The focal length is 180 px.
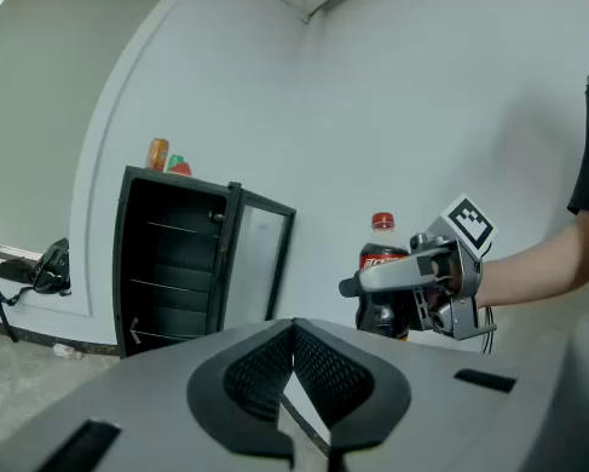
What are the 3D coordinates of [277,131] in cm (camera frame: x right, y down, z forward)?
(-10.3, -63.0, 99.8)

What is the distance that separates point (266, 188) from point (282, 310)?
2.208ft

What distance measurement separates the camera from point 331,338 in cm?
8.2

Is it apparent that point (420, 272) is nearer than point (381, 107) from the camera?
Yes

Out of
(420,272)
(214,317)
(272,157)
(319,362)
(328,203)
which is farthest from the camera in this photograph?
(272,157)

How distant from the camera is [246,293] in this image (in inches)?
31.46

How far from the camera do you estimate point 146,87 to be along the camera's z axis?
0.621m

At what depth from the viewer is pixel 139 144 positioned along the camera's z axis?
0.673 meters

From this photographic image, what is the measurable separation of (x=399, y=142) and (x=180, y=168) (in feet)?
2.688

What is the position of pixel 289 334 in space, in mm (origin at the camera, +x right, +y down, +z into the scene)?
(-3, 58, 100)

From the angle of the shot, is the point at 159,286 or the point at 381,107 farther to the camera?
the point at 159,286

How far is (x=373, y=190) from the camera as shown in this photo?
622 mm

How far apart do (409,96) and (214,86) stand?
97.4 centimetres

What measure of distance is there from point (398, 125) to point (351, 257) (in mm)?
527

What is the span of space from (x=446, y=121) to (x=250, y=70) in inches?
43.19

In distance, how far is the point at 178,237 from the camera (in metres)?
0.805

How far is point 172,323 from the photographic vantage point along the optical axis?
827mm

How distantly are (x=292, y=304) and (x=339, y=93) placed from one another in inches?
43.03

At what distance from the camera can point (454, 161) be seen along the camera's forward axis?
0.419 metres

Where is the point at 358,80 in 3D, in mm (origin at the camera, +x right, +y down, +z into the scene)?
(310, -746, 681)

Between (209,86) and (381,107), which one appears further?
(209,86)

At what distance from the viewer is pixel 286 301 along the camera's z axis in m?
0.901

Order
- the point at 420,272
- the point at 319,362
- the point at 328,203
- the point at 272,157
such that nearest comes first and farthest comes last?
the point at 319,362 → the point at 420,272 → the point at 328,203 → the point at 272,157
